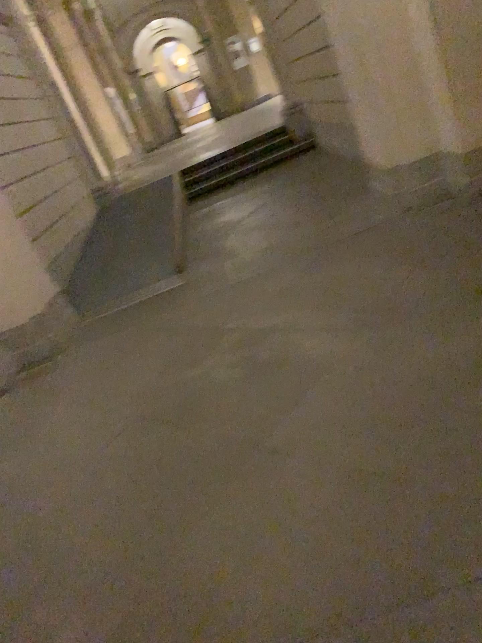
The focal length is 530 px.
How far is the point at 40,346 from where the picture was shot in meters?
4.01

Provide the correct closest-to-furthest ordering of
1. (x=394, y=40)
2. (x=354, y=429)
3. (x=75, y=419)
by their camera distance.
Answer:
(x=354, y=429), (x=75, y=419), (x=394, y=40)

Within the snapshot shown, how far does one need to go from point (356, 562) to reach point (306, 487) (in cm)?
35

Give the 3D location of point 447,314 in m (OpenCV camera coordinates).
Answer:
(0.93, 0.00, 2.39)

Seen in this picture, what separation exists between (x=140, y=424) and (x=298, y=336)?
0.91 m

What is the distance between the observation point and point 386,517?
5.07 feet

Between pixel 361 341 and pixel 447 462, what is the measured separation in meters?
0.89

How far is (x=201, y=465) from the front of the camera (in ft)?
6.86

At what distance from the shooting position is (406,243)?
3.30 m

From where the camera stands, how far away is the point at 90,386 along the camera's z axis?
10.5ft

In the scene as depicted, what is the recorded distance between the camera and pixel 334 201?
4.70 m

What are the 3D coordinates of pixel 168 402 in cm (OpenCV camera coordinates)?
(-36, 44, 267)

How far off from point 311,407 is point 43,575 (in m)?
1.16

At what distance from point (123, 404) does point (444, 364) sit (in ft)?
5.37

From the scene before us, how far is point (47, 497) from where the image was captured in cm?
232

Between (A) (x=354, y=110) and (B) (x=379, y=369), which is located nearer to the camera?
(B) (x=379, y=369)

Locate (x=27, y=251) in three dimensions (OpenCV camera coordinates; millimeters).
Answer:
(-1588, -475, 3990)

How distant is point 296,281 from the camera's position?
11.3 feet

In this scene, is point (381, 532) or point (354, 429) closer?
point (381, 532)

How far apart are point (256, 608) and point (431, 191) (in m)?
3.02

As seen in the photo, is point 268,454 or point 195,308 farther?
point 195,308

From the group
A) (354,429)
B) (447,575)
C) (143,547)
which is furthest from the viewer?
(354,429)

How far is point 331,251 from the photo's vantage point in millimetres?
3691
